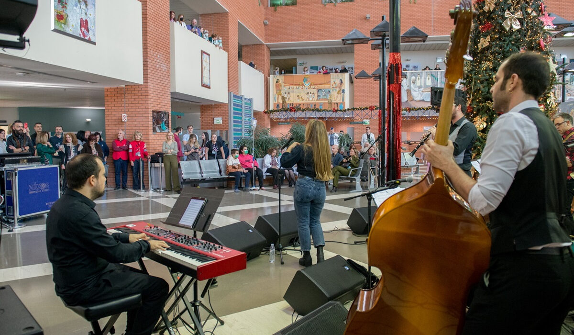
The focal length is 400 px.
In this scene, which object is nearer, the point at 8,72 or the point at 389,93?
the point at 389,93

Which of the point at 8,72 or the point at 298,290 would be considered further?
the point at 8,72

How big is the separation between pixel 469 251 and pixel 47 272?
4.38m

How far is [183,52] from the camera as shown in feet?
41.3

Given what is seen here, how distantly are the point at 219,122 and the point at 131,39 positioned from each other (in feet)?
20.2

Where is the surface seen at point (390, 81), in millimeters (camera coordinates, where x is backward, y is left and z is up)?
(-4652, -1213, 1016)

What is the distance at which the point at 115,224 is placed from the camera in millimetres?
6402

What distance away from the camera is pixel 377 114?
20578 millimetres

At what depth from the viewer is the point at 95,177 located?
2.48m

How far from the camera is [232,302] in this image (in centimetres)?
357

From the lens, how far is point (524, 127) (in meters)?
1.40

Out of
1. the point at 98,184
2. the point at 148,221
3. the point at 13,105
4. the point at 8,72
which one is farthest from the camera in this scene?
the point at 13,105

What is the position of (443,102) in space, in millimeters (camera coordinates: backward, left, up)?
(-1615, -640, 265)

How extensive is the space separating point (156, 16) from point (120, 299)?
10.6 meters

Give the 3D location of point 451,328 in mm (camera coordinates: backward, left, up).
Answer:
(-1662, -691, -677)

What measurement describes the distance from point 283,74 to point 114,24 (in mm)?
12002

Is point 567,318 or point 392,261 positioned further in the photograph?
point 567,318

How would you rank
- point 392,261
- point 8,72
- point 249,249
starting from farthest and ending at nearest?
point 8,72, point 249,249, point 392,261

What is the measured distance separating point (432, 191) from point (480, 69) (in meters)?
2.77

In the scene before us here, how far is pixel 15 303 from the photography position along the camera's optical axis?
2.15m

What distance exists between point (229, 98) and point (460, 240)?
15217 millimetres

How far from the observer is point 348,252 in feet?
16.6

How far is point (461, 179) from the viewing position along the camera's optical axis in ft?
5.05
